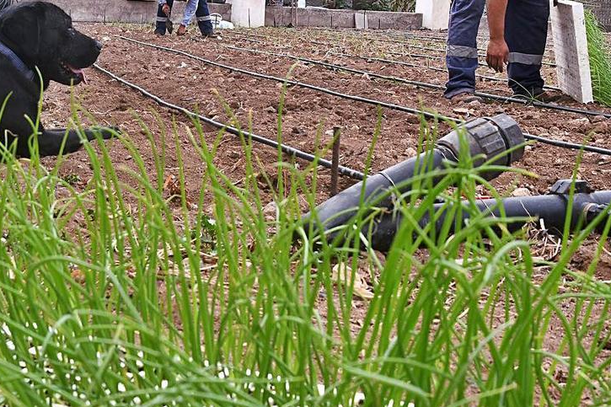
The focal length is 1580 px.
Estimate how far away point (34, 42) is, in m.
4.547
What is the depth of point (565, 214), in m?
3.624
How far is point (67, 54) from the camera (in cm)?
467.8
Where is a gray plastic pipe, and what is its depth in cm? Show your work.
Position in the image: (398, 177)
Edges: (301, 229), (518, 127)
Size in the image = sqrt((518 - 301)**2 + (229 - 127)**2) = 240 px
True size ~ 51.0 cm
Distance from the camera = focal length * true size / size in the image = 1580 * 51.0 / 240 = 335.8 cm
